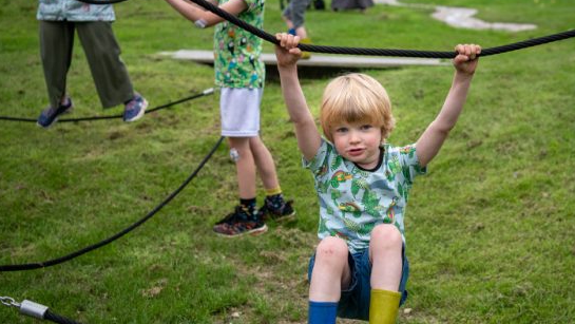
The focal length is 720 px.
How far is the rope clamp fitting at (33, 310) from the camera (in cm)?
240.8
